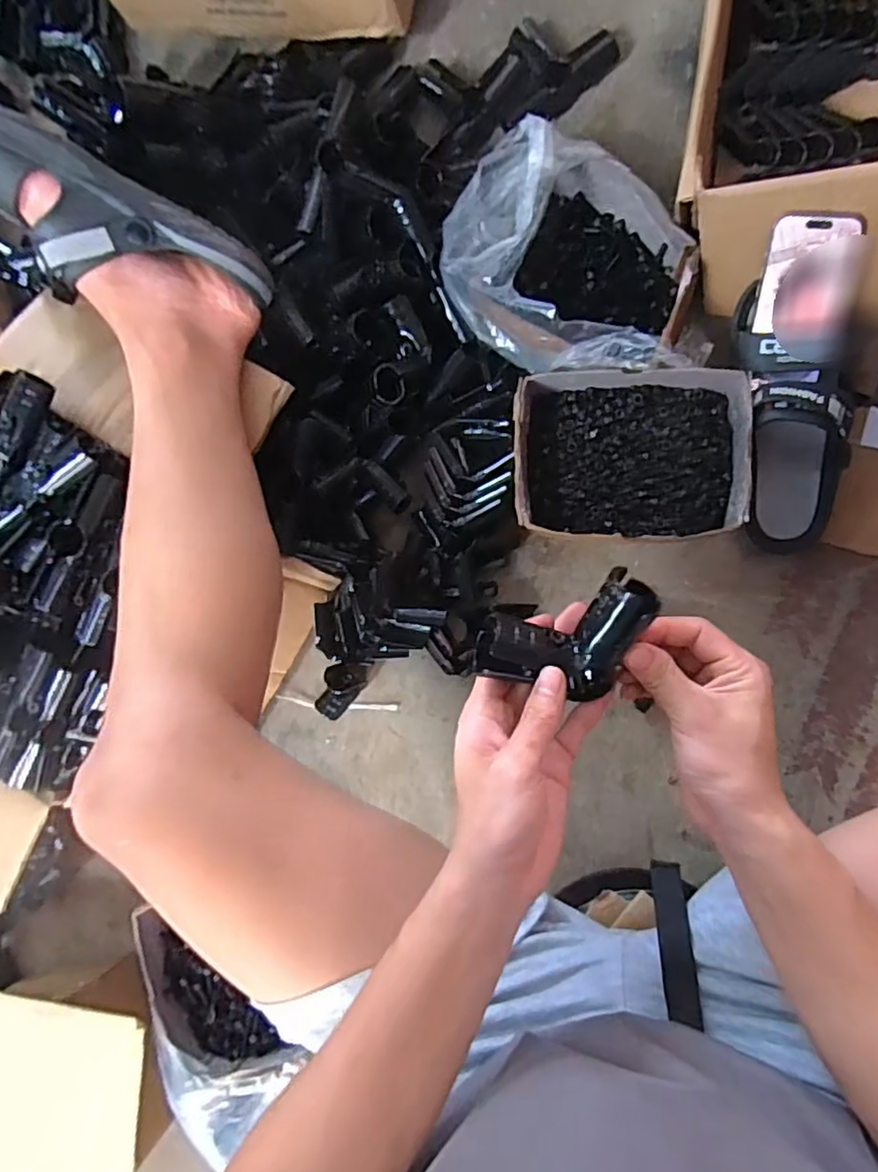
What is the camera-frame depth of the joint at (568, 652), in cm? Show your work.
Opposite edges: (473, 671), (661, 606)
Real size across the view ~ 11.7 cm
Size in pixels = sqrt((661 - 473)**2 + (671 - 606)**2) = 199 px
Focal length ~ 610 px
Distance = focal length * real size / size in pixels = 610 * 11.7 / 199 = 35.9 cm
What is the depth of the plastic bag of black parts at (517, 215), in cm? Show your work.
Opposite edges: (441, 246), (693, 245)
Real size across the view ~ 23.5 cm
Size in pixels = sqrt((693 - 441)**2 + (246 - 245)**2) = 252 px
Distance = focal length * real size / size in pixels = 610 * 23.5 / 252 = 56.9 cm
